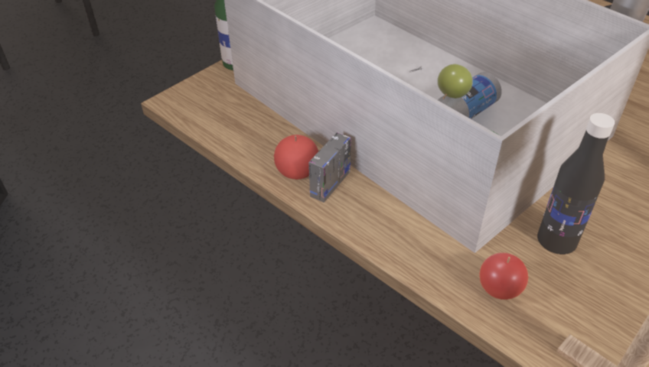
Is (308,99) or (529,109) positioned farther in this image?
(529,109)

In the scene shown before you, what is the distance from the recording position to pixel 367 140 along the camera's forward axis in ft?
3.317

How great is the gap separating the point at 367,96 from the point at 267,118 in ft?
0.938

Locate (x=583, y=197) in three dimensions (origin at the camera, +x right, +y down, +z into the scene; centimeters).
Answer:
(35.2, 1.9, 85.5)

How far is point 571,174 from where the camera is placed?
847 mm

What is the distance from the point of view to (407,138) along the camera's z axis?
36.69 inches

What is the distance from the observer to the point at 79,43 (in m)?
2.596

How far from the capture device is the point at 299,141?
3.364 ft

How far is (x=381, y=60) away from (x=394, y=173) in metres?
0.398

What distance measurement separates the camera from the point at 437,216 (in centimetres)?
97.0

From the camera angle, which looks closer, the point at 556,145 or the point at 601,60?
the point at 556,145

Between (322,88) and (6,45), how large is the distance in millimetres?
2070

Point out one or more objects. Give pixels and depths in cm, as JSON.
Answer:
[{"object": "box", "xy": [330, 167], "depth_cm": 98.9}]

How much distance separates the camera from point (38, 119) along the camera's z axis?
2232 millimetres

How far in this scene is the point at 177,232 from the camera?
1.842 m

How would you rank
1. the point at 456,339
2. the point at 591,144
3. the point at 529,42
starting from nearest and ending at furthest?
the point at 591,144, the point at 529,42, the point at 456,339

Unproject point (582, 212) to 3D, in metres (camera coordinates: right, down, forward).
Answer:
(0.358, 0.040, 0.875)

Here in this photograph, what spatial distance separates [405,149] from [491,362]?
2.651 feet
